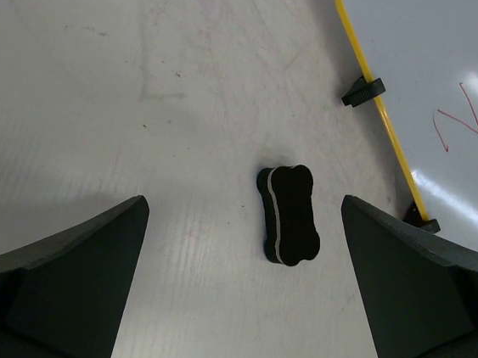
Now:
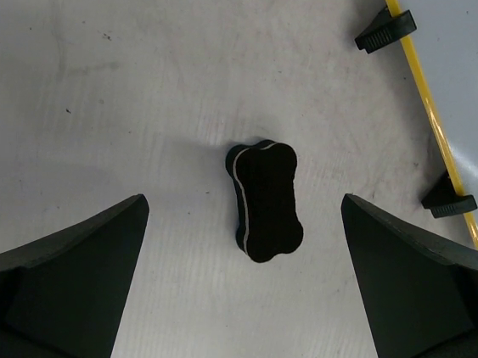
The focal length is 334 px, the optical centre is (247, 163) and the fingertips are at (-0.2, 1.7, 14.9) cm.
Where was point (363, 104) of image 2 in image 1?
[349, 147]
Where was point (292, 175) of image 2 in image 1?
[310, 191]
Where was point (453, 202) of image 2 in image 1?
[421, 226]
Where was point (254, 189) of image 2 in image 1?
[284, 200]
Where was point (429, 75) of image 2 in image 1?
[395, 124]
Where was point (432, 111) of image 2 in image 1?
[399, 151]
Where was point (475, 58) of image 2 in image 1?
[424, 113]
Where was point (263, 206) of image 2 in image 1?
[291, 215]
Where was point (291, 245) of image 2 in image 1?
[311, 253]
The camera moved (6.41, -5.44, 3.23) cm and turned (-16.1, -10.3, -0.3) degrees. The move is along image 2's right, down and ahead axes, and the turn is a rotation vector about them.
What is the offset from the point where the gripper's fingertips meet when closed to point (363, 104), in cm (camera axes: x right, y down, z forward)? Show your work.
Same point in image 1: (349, 147)
Lens distortion: small
With the camera's turn undone = (349, 147) rotated by (16.1, 10.3, 0.3) degrees = (428, 44)
Parallax in x = 428 - 363 = 65 px
Pixels from centre = 428 - 247 = 181 px
Depth = (focal length · move right - pixels from centre · move ahead) / parallax = (334 · 6.41 - 181 · 3.23) / 65 = (2140.94 - 584.63) / 65 = 1556.31 / 65 = 23.9 cm
Right of the camera = (x - centre x) · depth / focal length = (363 - 247) · 23.9 / 334 = 8.3 cm
Down from the camera = (y - centre y) · depth / focal length = (104 - 163) · 23.9 / 334 = -4.2 cm
Offset = (right, down, depth) - fingertips = (8.3, -4.2, 23.9) - (-0.2, 1.7, 14.9) = (8.5, -5.9, 9.0) cm
If I closed now, would that point be between the fingertips? no
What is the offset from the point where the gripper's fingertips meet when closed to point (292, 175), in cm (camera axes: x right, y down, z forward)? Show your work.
Same point in image 1: (310, 191)
Lens distortion: small
With the camera's turn undone = (310, 191) rotated by (16.1, 10.3, 0.3) degrees = (377, 95)
Parallax in x = 377 - 292 = 85 px
Pixels from centre = 377 - 247 = 130 px
Depth = (focal length · move right - pixels from centre · move ahead) / parallax = (334 · 6.41 - 130 · 3.23) / 85 = (2140.94 - 419.9) / 85 = 1721.04 / 85 = 20.2 cm
Right of the camera = (x - centre x) · depth / focal length = (292 - 247) · 20.2 / 334 = 2.7 cm
Down from the camera = (y - centre y) · depth / focal length = (175 - 163) · 20.2 / 334 = 0.7 cm
Offset = (right, down, depth) - fingertips = (2.7, 0.7, 20.2) - (-0.2, 1.7, 14.9) = (2.9, -1.0, 5.3) cm
If I closed now, would that point be between the fingertips? no
